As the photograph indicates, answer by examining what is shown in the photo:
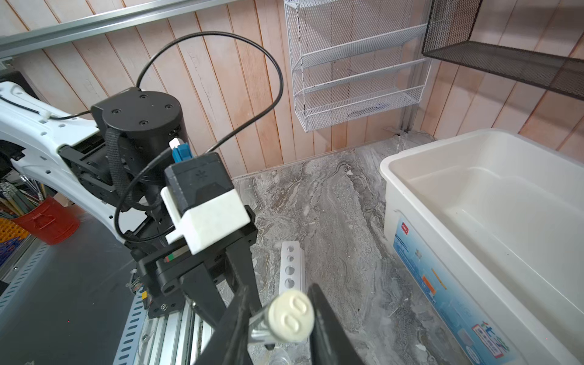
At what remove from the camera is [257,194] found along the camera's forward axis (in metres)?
0.603

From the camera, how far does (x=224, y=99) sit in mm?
592

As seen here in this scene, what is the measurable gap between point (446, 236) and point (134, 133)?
331 mm

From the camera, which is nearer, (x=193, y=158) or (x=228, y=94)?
(x=193, y=158)

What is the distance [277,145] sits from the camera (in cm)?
71.4

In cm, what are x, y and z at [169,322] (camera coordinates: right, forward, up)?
(-20.6, 38.9, -25.8)

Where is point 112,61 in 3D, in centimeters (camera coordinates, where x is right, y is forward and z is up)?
(-39.5, 48.7, 26.4)

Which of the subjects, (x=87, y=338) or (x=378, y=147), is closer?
(x=87, y=338)

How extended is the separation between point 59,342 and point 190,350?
28.2 cm

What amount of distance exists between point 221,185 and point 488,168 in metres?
0.499

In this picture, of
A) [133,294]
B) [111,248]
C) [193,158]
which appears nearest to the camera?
[193,158]

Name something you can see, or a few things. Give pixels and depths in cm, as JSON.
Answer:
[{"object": "white six-hole rack", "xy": [292, 262], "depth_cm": 38.1}]

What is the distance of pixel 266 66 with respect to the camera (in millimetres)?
562

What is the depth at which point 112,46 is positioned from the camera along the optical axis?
0.472 m

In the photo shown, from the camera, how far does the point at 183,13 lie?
441mm

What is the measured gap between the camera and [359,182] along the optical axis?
0.561 meters

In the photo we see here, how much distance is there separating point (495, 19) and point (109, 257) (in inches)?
40.71

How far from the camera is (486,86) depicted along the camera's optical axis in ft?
1.564
